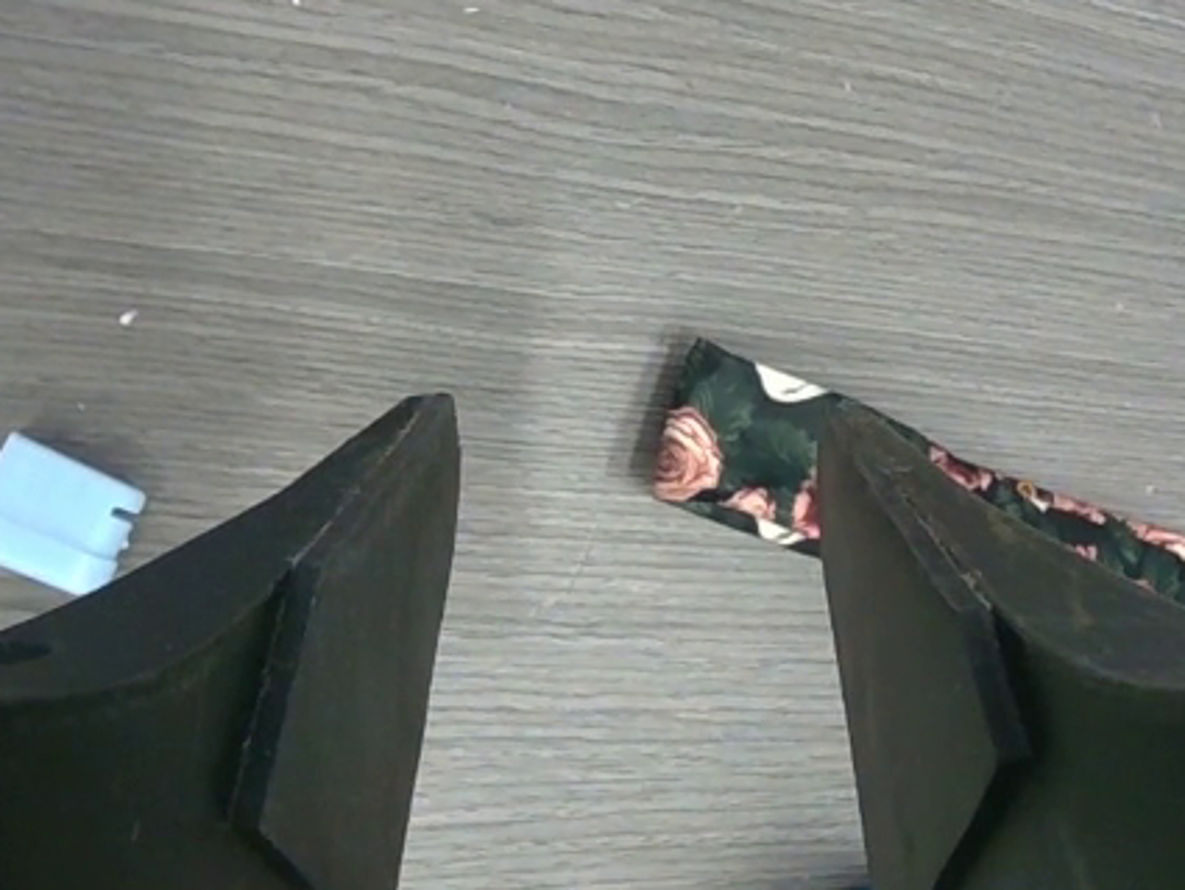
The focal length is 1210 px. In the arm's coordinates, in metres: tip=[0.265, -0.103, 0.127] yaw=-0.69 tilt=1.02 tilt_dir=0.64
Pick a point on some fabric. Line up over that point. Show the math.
Fabric: at (745, 411)
Where the gripper would land: (439, 420)
Offset right in the image ≈ 0.062 m
Offset up in the image ≈ 0.002 m
Image right, in the arm's axes = (cos(yaw), sin(yaw)) = (cos(-0.69), sin(-0.69)) = (0.771, -0.637)
Image up, in the arm's axes = (-sin(yaw), cos(yaw)) = (0.637, 0.771)
Move = offset right × image right + offset up × image up = 0.062 × (0.771, -0.637) + 0.002 × (0.637, 0.771) = (0.049, -0.038) m
New position = tip + move = (0.265, -0.103) + (0.049, -0.038) = (0.314, -0.141) m
Length of the move = √(0.049² + (-0.038)²) = 0.062 m
Lined up already (within 0.02 m)? 0.062 ≥ 0.02, so no
